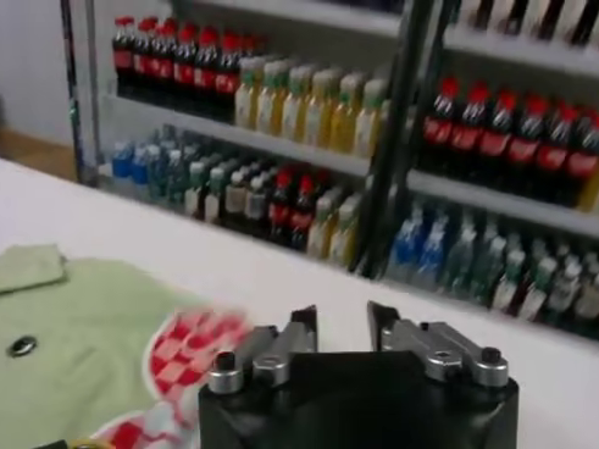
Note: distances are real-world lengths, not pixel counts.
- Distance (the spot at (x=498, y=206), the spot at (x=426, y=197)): 0.313 meters
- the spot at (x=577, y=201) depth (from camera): 0.965 meters
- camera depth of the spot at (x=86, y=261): 0.332 meters
